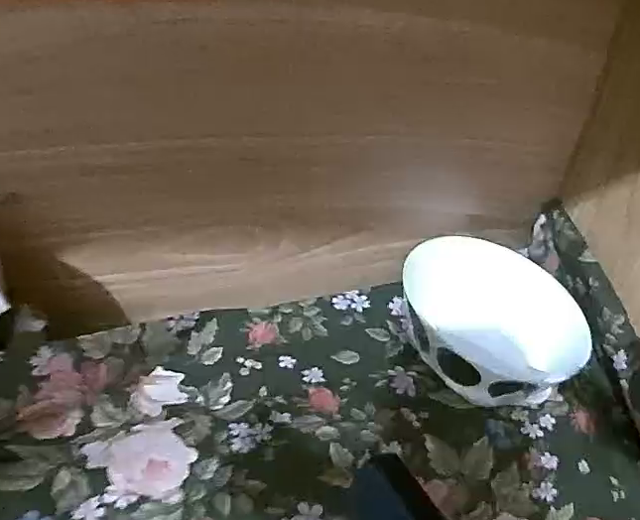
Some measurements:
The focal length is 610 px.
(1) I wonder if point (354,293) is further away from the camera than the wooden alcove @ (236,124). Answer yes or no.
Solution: Yes.
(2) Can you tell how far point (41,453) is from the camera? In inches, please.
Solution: About 10.8 inches.
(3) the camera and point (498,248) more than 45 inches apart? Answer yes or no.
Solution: No.
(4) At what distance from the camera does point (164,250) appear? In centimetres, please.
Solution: I'd say 35.7 centimetres.
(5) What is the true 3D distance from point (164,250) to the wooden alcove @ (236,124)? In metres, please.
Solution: Approximately 0.089 metres.
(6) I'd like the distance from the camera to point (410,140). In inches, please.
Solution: It's 15.4 inches away.
